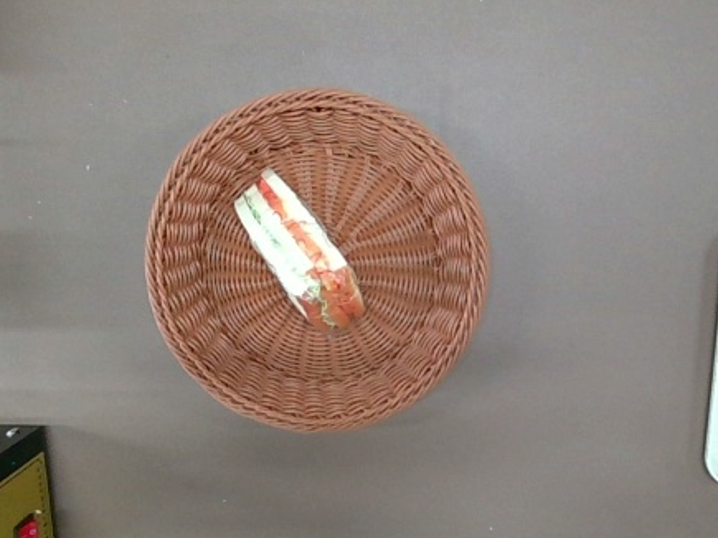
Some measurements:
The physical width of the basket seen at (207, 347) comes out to 29 cm.
